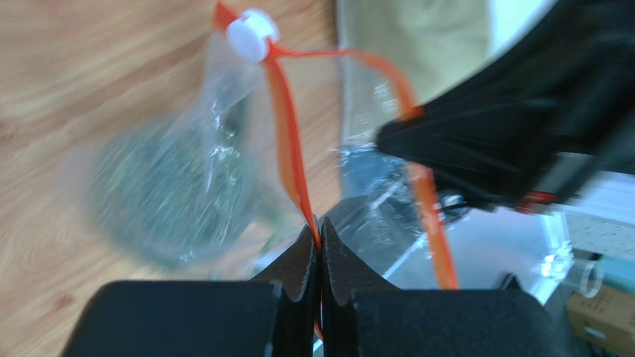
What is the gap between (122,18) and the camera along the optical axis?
0.316 metres

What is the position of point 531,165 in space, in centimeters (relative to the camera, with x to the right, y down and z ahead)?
(10.5, -0.8, 16.0)

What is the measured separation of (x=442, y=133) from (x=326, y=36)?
0.310 metres

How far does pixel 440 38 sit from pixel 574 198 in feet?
0.855

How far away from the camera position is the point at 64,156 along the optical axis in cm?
30.9

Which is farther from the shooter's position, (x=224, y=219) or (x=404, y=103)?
(x=224, y=219)

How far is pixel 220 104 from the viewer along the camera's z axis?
1.229 ft

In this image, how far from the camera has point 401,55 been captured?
37.6 centimetres

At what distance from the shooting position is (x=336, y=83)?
1.471ft

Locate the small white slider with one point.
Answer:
(249, 35)

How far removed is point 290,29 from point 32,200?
0.331m

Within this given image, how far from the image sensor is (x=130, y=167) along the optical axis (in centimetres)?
33.8

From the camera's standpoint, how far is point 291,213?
443 mm

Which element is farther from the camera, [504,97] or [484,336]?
[504,97]

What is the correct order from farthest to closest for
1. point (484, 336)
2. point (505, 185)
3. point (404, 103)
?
point (404, 103) > point (505, 185) > point (484, 336)

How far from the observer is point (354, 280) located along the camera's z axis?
0.079 m

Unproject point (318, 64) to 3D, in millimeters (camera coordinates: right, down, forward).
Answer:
(-5, -157, 431)

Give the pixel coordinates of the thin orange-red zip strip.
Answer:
(286, 148)

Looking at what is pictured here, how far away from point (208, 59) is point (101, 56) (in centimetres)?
10.2
